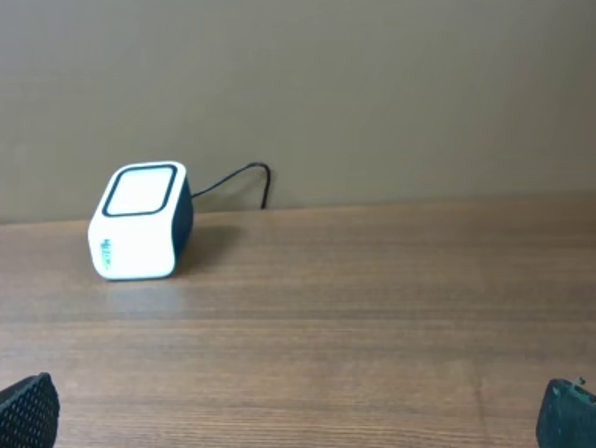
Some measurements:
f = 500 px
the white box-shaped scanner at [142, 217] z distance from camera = 50.4 cm
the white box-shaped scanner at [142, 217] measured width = 10.4 cm
